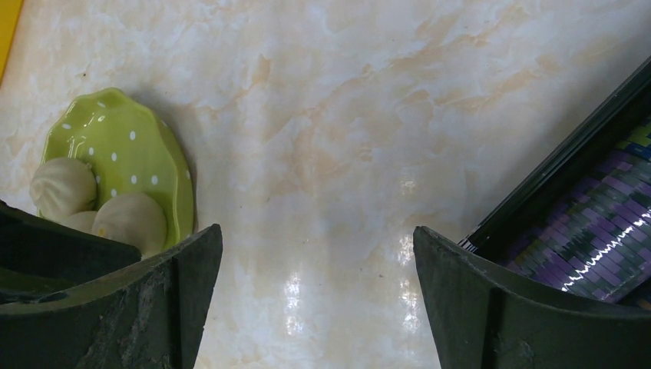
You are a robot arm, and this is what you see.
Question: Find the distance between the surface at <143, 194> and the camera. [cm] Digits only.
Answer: 26.0

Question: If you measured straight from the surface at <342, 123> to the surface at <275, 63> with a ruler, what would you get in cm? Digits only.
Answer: 6.7

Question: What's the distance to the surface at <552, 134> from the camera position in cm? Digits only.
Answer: 16.2

